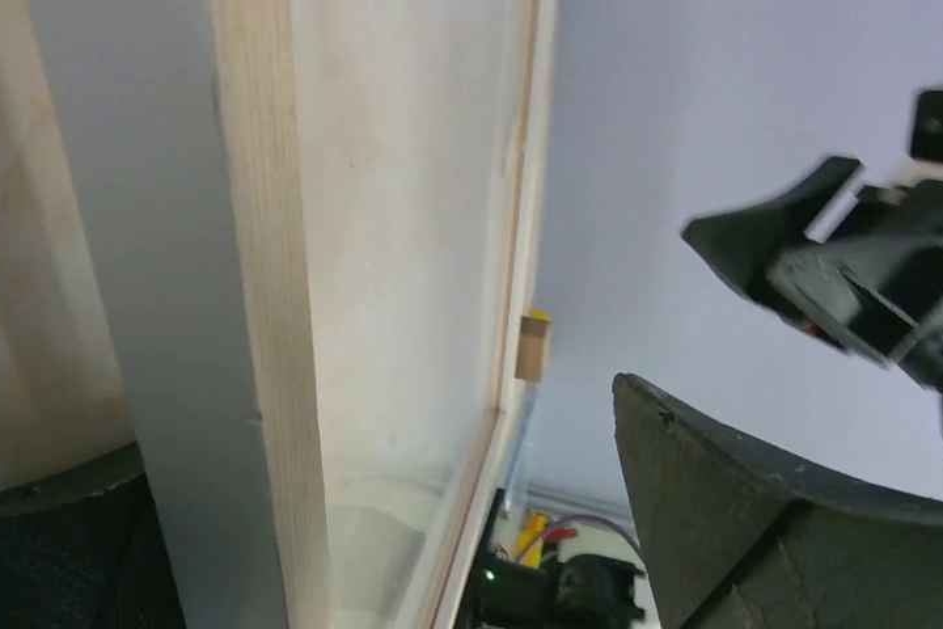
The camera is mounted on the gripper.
1. How far must the jaws travel forward to reach the level of the small wooden block located at column 533, row 347?
255mm
2. The small wooden block located at column 533, row 347 sideways from the fingers: how far?
right by 84mm
